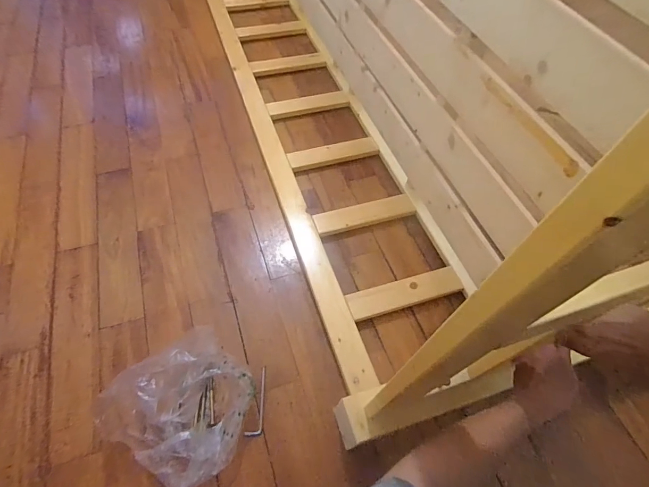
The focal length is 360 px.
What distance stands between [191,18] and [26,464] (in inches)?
55.29

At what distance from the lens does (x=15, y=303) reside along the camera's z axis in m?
0.71

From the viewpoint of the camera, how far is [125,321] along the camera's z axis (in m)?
0.71

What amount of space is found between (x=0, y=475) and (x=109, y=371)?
0.677 ft

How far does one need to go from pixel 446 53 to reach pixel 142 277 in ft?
2.44

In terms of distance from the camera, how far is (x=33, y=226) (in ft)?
2.65

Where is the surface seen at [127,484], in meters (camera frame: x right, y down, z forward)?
(-0.317, 0.388, 0.561)

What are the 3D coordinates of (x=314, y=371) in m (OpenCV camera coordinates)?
(-0.022, 0.246, 0.690)

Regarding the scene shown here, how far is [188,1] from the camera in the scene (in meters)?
1.38

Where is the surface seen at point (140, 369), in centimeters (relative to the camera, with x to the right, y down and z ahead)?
(-28.4, 19.4, 54.0)

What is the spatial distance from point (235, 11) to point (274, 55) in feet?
0.97

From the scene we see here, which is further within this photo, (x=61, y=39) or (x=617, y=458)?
(x=61, y=39)

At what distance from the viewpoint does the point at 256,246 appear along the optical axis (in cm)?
82.9

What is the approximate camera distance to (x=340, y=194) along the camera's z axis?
93.9 cm

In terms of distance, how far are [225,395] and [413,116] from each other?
69.4 cm

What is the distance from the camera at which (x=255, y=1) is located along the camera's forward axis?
1.37 meters

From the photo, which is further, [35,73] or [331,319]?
[35,73]

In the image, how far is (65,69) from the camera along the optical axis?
112.4 centimetres

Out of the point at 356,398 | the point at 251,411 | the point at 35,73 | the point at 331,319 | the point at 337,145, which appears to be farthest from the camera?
the point at 35,73

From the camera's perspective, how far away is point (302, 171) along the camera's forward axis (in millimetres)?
956

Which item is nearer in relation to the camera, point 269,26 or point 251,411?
point 251,411

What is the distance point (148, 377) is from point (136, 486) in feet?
0.61

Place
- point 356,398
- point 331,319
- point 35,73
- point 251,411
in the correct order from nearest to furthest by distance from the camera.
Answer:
point 356,398 < point 251,411 < point 331,319 < point 35,73
